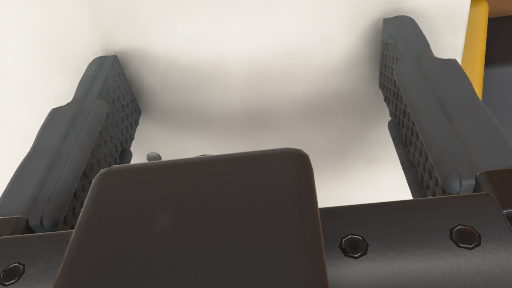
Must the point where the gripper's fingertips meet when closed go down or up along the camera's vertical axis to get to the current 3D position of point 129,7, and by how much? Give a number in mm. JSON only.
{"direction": "up", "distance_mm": 21}

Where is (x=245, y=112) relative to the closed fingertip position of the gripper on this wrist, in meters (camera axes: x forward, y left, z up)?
(0.013, 0.003, -0.015)

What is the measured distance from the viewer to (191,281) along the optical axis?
0.044 metres

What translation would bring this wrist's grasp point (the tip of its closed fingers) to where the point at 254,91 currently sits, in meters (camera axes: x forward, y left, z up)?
(0.008, -0.001, -0.007)

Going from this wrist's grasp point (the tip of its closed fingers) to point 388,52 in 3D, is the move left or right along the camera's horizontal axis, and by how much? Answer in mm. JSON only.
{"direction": "right", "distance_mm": 46}

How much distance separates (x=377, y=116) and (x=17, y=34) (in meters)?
0.142

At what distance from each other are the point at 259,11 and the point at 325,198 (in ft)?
0.292

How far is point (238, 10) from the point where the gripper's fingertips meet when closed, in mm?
22

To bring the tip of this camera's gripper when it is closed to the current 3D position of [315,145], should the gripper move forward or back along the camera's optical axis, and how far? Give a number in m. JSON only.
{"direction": "forward", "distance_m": 0.020}

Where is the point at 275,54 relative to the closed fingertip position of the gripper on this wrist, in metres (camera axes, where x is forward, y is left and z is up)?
(0.000, -0.009, 0.005)

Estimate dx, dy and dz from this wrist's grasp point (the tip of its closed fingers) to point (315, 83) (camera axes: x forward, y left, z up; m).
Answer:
(0.005, -0.025, -0.005)

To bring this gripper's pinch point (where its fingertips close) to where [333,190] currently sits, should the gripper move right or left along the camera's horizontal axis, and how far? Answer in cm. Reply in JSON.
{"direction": "right", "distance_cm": 3.7}

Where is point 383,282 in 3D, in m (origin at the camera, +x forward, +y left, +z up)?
(0.063, -0.020, -0.021)

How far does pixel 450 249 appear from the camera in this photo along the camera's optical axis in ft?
0.215

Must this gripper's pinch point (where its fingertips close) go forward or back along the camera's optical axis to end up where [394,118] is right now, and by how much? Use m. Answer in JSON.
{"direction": "back", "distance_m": 0.019}

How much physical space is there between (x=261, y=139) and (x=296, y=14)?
5.3cm

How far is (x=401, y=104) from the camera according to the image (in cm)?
12.9

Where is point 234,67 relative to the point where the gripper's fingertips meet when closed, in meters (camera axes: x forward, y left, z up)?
(0.003, 0.007, 0.001)

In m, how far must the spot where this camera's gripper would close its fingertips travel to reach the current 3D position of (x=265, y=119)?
0.024

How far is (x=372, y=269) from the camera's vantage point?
0.065m
